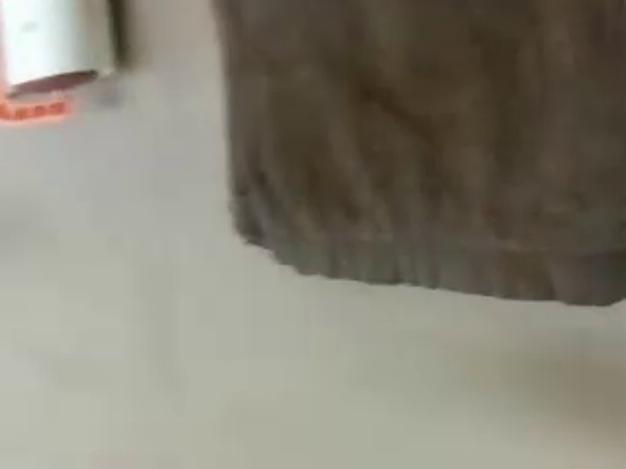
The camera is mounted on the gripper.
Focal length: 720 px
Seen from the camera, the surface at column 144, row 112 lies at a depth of 33.0 cm.
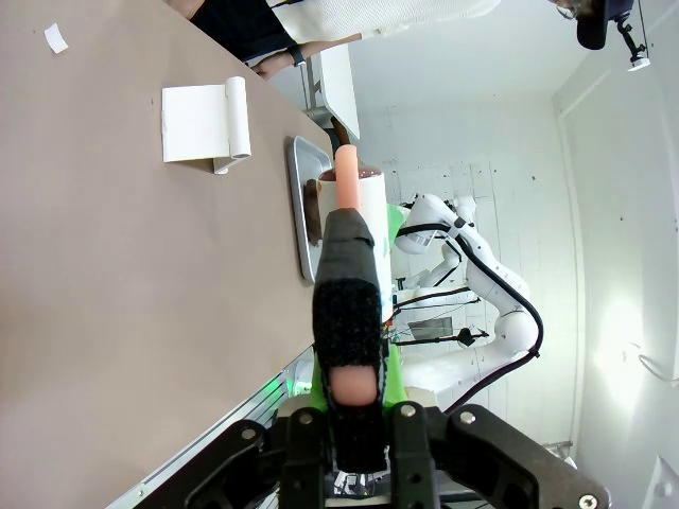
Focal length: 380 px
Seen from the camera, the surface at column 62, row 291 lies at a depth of 27.4 cm.
